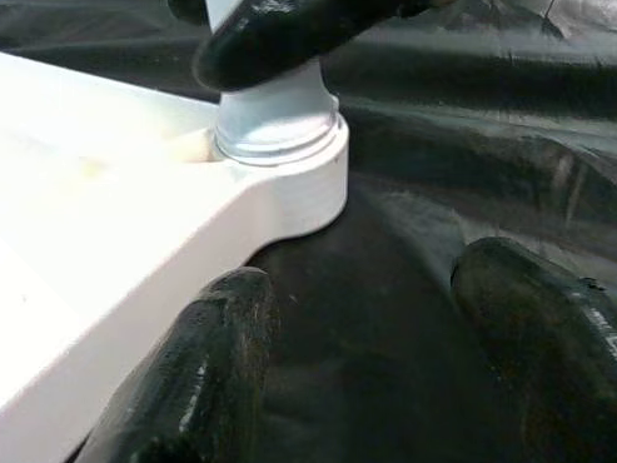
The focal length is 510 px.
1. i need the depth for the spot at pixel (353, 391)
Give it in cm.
15.2 cm.
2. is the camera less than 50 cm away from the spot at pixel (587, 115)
Yep.
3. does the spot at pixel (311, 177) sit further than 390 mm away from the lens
Nope.
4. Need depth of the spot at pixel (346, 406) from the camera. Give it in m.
0.149 m.
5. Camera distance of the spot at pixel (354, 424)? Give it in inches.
5.7 in.
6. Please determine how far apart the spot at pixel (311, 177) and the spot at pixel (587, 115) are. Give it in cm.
15.8 cm.
